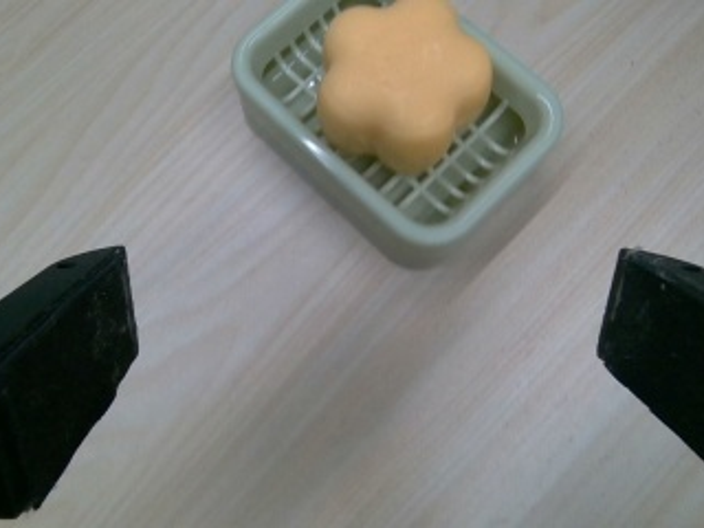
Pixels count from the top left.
What's the camera depth reading for the spot at column 328, row 106? Answer in cm.
=> 17
How far is the spot at column 430, row 430 away from the orange flower-shaped soap at column 401, row 82? Answer in cm.
=> 13
is the spot at column 667, row 295 nearer to camera compared to the spot at column 416, row 141
True or false?
=> true
How far is it from the spot at column 416, row 405 over to the spot at column 672, row 223? Answer in cm.
=> 13
Depth of the spot at column 432, row 375 from the viewer? Answer in cm.
=> 19
How far back from the lens is the orange flower-shaped soap at column 401, row 82? Answer in cm.
=> 17
